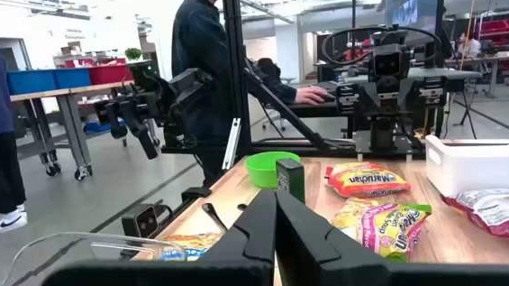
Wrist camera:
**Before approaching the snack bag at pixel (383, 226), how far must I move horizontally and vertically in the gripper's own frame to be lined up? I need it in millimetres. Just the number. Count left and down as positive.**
-158, 158

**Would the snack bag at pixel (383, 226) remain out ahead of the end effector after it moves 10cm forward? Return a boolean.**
true

